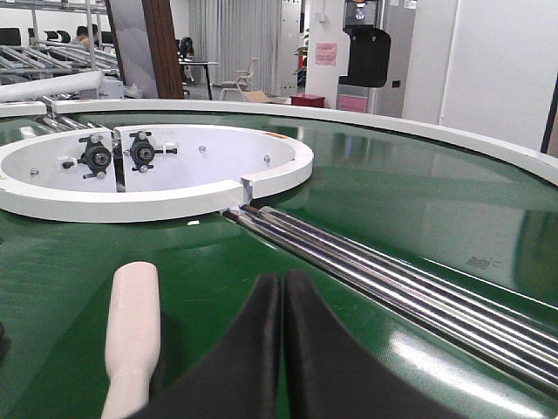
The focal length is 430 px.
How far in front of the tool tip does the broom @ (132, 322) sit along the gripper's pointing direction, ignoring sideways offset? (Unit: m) Something like 0.168 m.
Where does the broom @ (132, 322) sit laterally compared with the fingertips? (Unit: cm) Probably 10.8 cm left.
